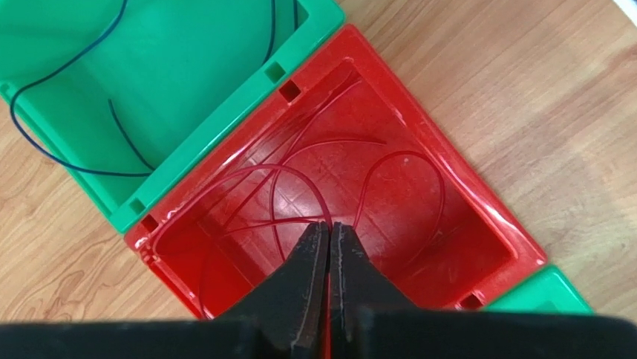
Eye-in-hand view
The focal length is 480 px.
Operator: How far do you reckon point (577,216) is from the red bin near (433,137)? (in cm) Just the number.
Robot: 12.2
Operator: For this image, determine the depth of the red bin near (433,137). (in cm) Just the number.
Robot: 18.0
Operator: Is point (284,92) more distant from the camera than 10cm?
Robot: Yes.
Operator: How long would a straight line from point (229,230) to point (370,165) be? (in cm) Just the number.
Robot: 9.6
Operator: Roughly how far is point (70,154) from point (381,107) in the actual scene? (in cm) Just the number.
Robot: 16.9
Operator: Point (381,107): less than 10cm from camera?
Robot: No.
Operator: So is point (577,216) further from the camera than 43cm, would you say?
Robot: No.
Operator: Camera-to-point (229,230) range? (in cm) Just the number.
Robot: 29.4
